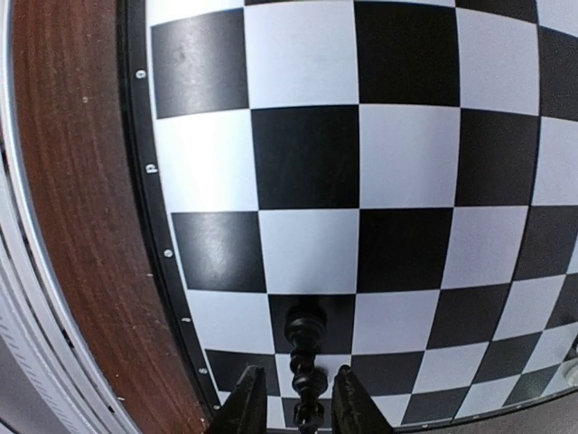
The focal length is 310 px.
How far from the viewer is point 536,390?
12.2 cm

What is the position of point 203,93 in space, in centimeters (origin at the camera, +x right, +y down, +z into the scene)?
(-2.7, -3.6, 8.5)

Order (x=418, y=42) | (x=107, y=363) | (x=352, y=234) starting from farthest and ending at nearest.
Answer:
(x=107, y=363) → (x=352, y=234) → (x=418, y=42)

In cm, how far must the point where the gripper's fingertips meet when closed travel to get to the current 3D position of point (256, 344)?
3.0

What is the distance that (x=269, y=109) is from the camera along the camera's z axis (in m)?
0.085

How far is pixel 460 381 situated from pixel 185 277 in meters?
0.134

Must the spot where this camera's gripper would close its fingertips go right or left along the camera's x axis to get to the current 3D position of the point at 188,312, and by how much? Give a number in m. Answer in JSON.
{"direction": "left", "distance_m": 0.044}

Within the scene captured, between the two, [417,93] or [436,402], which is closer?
[417,93]

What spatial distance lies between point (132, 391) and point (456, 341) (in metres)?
0.206

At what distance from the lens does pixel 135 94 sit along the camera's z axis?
3.38 inches

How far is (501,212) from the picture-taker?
89 millimetres

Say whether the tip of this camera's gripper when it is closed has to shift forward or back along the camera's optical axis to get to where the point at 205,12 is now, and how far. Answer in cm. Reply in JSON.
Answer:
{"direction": "back", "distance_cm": 1.7}

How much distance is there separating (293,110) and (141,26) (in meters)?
0.058

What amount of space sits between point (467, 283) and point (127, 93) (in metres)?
0.136

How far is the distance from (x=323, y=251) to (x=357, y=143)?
36 millimetres

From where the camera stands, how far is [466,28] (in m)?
0.070

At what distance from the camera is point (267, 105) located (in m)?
0.085

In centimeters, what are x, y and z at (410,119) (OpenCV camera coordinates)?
(3.4, -2.8, 8.2)

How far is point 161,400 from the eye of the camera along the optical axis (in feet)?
0.558

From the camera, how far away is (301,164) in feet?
0.294

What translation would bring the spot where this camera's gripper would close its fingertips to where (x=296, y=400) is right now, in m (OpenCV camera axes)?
(0.000, 0.034, 0.037)

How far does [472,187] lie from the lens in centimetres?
8.7

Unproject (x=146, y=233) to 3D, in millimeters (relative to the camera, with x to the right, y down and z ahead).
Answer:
(-54, 7, 104)

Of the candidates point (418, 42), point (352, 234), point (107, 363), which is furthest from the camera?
point (107, 363)

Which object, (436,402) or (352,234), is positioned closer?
(352,234)

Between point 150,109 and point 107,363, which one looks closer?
point 150,109
